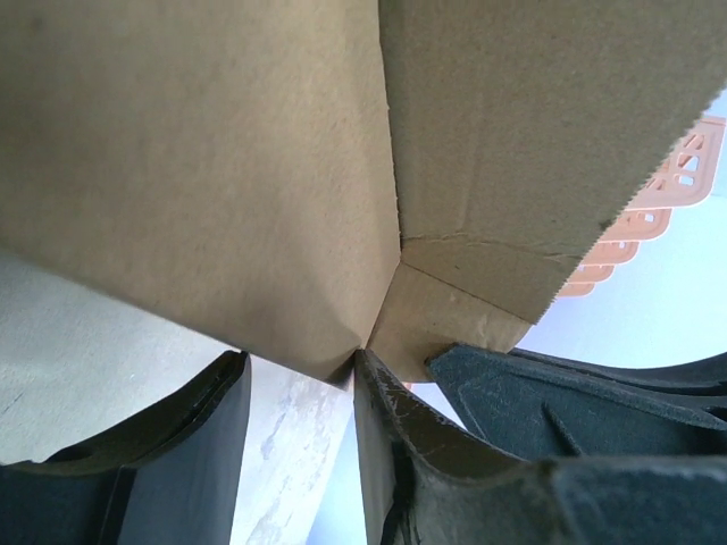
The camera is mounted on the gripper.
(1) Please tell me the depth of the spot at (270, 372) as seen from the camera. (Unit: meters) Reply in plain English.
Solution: It's roughly 0.358 m from the lens.
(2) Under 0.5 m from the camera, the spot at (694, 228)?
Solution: no
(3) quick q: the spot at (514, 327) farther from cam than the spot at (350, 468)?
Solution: no
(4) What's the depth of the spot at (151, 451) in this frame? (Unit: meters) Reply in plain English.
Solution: I'd say 0.070 m.
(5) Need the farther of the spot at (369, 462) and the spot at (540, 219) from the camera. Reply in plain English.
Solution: The spot at (540, 219) is the farther one.
